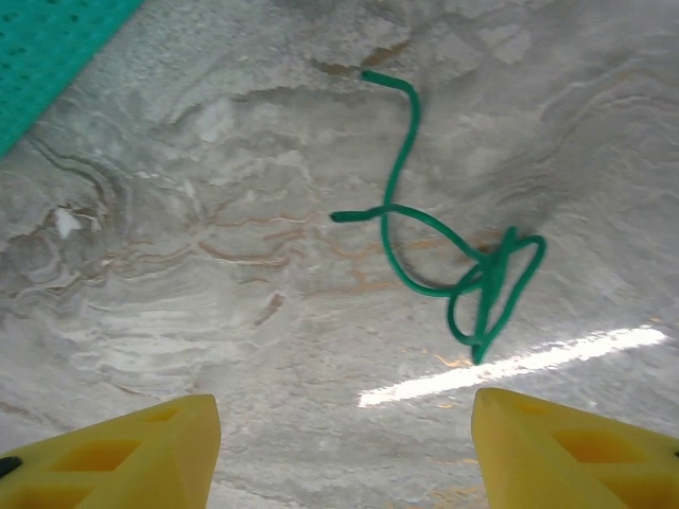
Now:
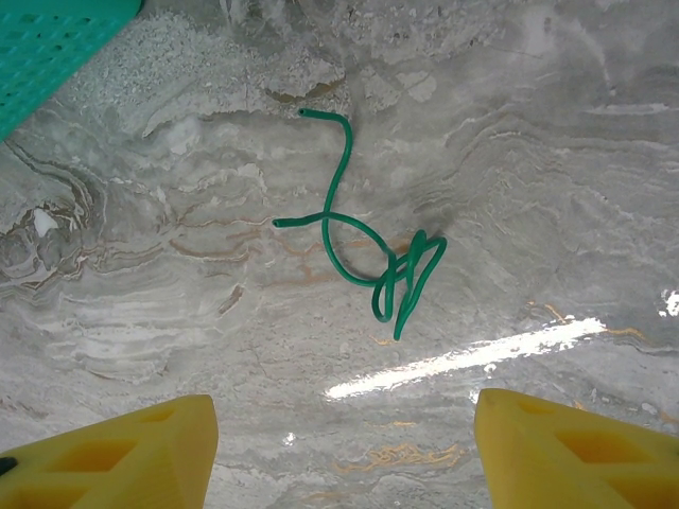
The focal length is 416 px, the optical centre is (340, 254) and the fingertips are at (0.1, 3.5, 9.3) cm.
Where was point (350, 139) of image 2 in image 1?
[417, 114]
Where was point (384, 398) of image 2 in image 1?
[452, 430]
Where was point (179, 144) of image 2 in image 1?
[211, 131]
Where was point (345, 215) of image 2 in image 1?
[412, 208]
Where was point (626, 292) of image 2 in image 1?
out of view
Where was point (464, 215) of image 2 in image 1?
[564, 208]
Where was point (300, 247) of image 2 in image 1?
[351, 249]
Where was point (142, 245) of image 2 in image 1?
[170, 247]
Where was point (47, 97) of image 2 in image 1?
[66, 84]
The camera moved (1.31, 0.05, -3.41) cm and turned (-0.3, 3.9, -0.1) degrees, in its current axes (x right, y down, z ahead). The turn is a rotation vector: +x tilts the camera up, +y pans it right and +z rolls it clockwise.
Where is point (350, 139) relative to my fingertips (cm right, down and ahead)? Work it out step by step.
Match in image 1: (417, 114)
Lens distortion: small
Corrected for the turn = (417, 114) rotated by (0.3, -3.9, 0.1) degrees = (388, 113)
Disparity in x = 388 - 350 = 38 px
Pixels from centre = 388 - 340 = 48 px
Depth = (focal length * move right - pixels from centre * move ahead) / disparity = (416 * 1.31 - 48 * (-3.41)) / 38 = (544.96 - (-163.68)) / 38 = 708.64 / 38 = 18.6 cm
Right of the camera = (x - centre x) * depth / focal length = (350 - 340) * 18.6 / 416 = 0.4 cm
Down from the camera = (y - centre y) * depth / focal length = (139 - 254) * 18.6 / 416 = -5.1 cm
From the fingertips = (right, down, depth) - fingertips = (0.4, -5.1, 18.6) - (0.1, 3.5, 9.3) = (0.3, -8.6, 9.3) cm
Is that point where the fingertips would close? no
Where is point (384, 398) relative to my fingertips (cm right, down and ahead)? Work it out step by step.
Match in image 1: (452, 430)
Lens distortion: small
Corrected for the turn = (452, 430) rotated by (0.3, -3.9, 0.1) degrees = (422, 425)
Disparity in x = 422 - 384 = 38 px
Pixels from centre = 422 - 340 = 82 px
Depth = (focal length * move right - pixels from centre * move ahead) / disparity = (416 * 1.31 - 82 * (-3.41)) / 38 = (544.96 - (-279.62)) / 38 = 824.58 / 38 = 21.7 cm
Right of the camera = (x - centre x) * depth / focal length = (384 - 340) * 21.7 / 416 = 2.3 cm
Down from the camera = (y - centre y) * depth / focal length = (398 - 254) * 21.7 / 416 = 7.5 cm
From the fingertips = (right, down, depth) - fingertips = (2.3, 7.5, 21.7) - (0.1, 3.5, 9.3) = (2.2, 4.0, 12.4) cm
Is that point where the fingertips would close? no
